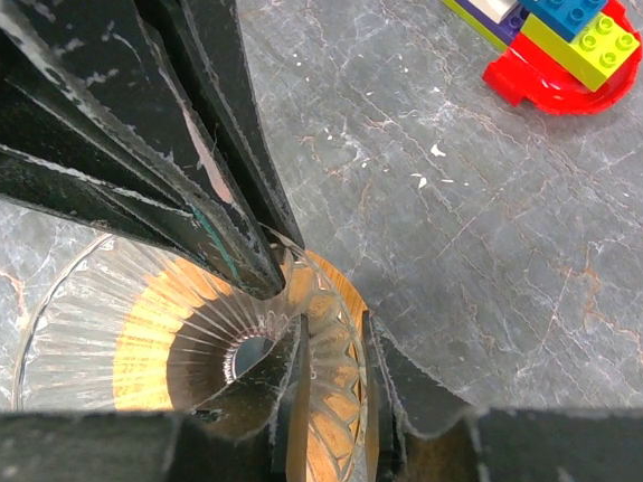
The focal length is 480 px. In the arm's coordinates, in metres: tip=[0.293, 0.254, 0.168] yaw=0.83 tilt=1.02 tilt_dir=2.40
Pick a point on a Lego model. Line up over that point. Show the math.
Lego model: at (564, 67)
Where the gripper would land: (338, 325)
Gap right in the picture ≈ 0.146 m
Gap up in the picture ≈ 0.169 m
Picture right, in the arm's axes = (cos(yaw), sin(yaw)) = (cos(0.83), sin(0.83)) = (0.675, 0.738)
Picture up, in the arm's axes = (-sin(yaw), cos(yaw)) = (-0.738, 0.675)
Move = gap right × picture right + gap up × picture up = 0.146 × (0.675, 0.738) + 0.169 × (-0.738, 0.675) = (-0.026, 0.222) m
Target = tip + move = (0.293, 0.254) + (-0.026, 0.222) = (0.267, 0.476) m
Distance to move = √((-0.026)² + 0.222²) = 0.224 m
Lined up to begin with (within 0.02 m)? 0.224 ≥ 0.02, so no
